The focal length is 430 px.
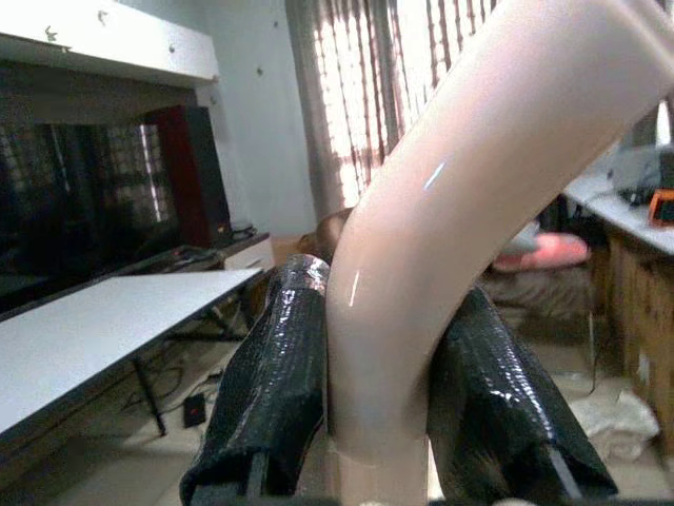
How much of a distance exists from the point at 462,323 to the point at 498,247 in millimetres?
13

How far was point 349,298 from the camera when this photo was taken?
68 millimetres

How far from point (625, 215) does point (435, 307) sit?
4.255 ft

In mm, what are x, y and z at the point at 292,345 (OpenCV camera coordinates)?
(-6, 14, 61)

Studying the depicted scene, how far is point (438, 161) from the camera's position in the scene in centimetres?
6.1

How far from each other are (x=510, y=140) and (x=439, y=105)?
1.2 cm

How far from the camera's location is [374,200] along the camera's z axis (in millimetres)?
67

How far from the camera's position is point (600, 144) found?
0.205 ft

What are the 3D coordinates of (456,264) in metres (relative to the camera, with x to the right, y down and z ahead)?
(0.018, 0.002, 0.063)

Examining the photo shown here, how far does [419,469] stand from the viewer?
0.083 metres

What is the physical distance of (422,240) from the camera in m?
0.062

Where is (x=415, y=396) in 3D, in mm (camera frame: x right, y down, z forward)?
(13, 25, 72)

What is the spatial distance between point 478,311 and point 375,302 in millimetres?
17

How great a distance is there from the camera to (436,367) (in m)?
0.069

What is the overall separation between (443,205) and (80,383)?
0.884 m

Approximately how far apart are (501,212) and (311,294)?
0.033m

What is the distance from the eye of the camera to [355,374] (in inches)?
2.78

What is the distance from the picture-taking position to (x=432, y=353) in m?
0.069
